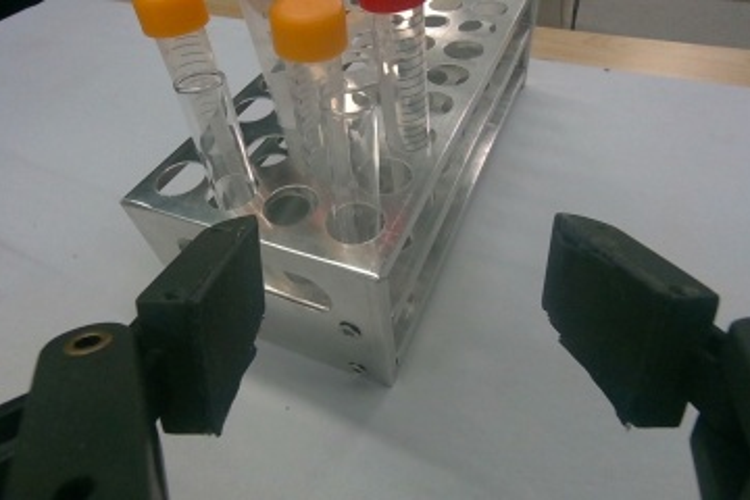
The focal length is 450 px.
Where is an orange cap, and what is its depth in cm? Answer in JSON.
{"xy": [309, 32], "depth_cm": 11.7}
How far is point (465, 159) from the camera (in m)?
0.20
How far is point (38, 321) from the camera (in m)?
0.22
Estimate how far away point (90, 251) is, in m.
0.25
